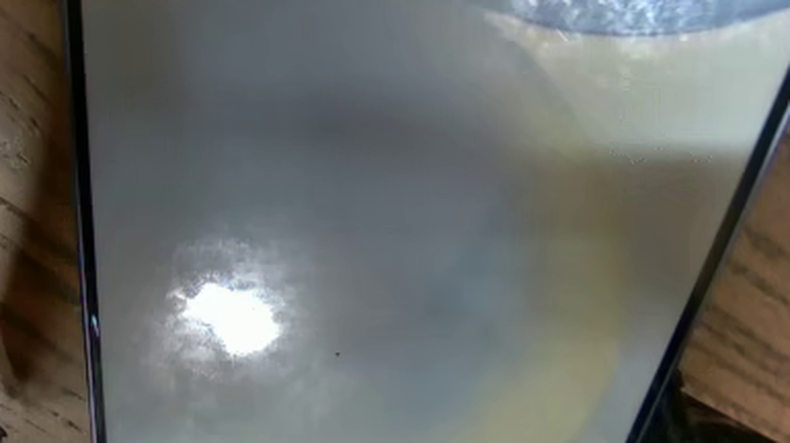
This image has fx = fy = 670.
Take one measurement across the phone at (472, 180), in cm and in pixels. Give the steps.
True size ≈ 8.5 cm
Opposite edges: (76, 180), (756, 180)
Size in pixels = 756 - 76 = 680 px
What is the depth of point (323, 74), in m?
0.076
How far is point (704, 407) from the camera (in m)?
0.084
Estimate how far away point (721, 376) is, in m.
0.097
